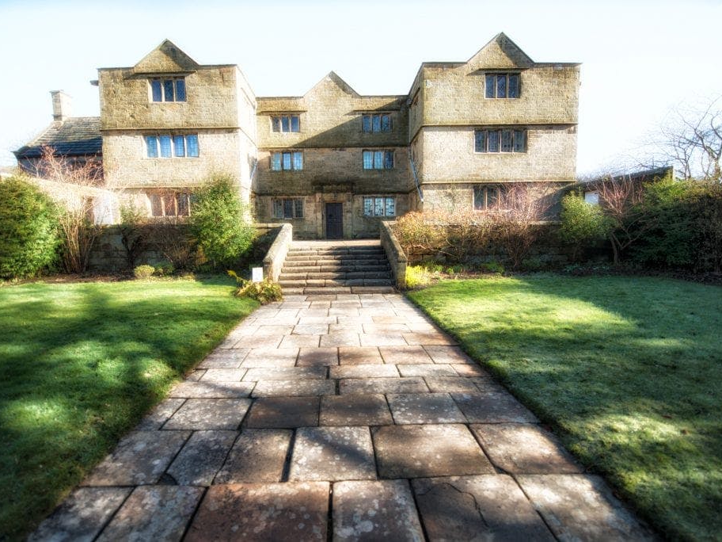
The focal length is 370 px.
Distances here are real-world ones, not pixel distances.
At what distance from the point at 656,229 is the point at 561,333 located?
9.20m

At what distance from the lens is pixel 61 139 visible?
22831mm

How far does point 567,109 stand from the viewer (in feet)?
62.3

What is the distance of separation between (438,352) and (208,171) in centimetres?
1702

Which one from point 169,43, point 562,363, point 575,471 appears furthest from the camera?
point 169,43

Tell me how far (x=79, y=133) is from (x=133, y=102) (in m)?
8.47

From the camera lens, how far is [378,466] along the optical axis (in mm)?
2609

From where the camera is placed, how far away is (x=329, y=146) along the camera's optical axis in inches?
853

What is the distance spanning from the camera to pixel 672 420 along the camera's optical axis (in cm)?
309

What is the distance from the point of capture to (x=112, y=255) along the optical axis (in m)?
13.0

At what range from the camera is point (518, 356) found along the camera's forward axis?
183 inches

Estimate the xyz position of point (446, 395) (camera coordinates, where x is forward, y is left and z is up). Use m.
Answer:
(3.80, -0.87, -1.26)

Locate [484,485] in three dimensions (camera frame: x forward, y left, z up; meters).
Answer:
(2.42, -0.79, -1.38)

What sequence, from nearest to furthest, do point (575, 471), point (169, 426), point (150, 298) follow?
point (575, 471) → point (169, 426) → point (150, 298)

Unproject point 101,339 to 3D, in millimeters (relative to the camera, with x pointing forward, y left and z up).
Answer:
(5058, 3620, -955)

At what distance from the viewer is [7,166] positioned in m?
23.0

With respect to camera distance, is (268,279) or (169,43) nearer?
(268,279)

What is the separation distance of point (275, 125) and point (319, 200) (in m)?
5.27

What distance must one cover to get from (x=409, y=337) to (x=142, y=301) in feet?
19.1

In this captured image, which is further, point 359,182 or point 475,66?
point 359,182

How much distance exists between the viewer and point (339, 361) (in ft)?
15.6

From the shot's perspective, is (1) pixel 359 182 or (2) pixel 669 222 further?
(1) pixel 359 182

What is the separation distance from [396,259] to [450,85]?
12.5 m
